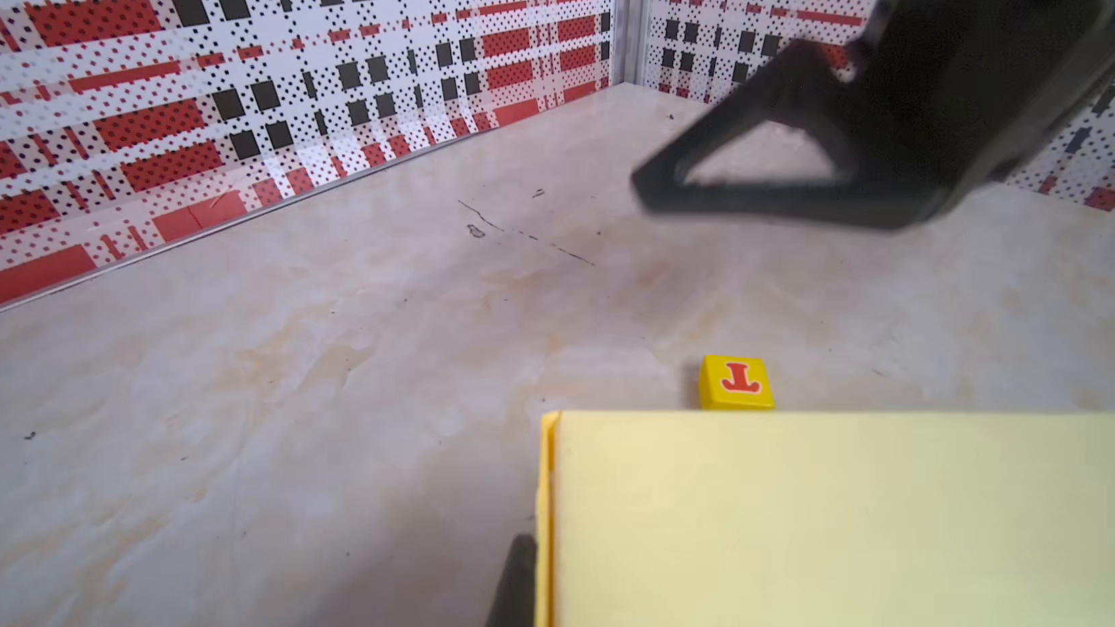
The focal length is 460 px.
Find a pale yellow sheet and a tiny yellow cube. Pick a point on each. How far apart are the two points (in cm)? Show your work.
Pale yellow sheet: at (777, 541), depth ≈ 7.0 cm
Tiny yellow cube: at (731, 381), depth ≈ 22.1 cm
Offset across the image ≈ 5.1 cm
Depth offset = 22.1 − 7.0 = 15.1 cm
Distance = √(offset across the image² + depth offset²) = √(5.1² + 15.1²) = 15.9 cm
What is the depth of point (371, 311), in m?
0.292
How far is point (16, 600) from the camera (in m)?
0.173
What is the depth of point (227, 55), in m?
0.377
